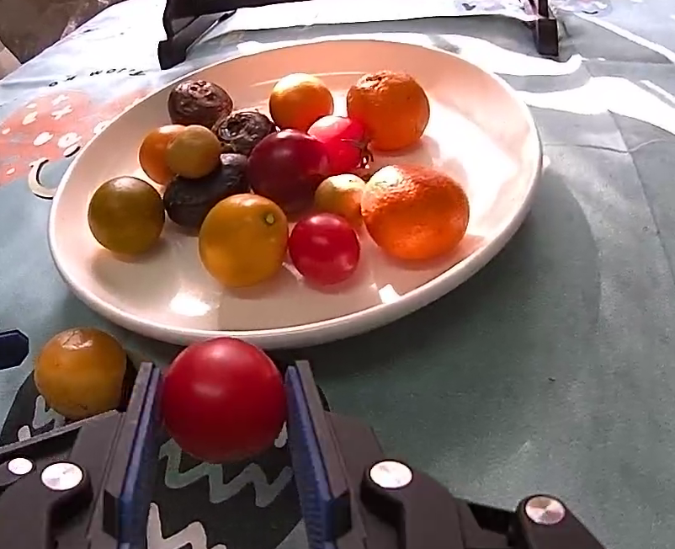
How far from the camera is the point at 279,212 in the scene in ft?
0.651

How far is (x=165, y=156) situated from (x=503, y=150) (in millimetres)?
169

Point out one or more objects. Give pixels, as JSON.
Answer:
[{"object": "white plate", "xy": [442, 270]}]

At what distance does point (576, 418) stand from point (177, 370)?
0.134m

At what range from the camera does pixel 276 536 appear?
0.505 ft

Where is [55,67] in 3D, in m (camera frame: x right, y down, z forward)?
(-0.306, -0.232, 0.481)

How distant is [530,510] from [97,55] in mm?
579

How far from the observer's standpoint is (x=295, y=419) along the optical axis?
10.5cm

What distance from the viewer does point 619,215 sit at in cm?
22.3

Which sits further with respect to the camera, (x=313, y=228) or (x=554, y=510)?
(x=313, y=228)

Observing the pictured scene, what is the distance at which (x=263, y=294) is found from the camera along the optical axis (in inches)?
8.53

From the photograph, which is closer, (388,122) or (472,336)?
(472,336)

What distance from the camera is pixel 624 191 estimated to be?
23.2 centimetres

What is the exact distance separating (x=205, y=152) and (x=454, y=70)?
0.535 feet

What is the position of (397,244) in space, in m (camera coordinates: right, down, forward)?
(0.024, -0.012, 0.204)

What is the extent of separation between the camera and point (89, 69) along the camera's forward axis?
46.2 centimetres

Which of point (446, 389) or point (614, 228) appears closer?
point (446, 389)

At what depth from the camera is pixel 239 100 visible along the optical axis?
1.103ft
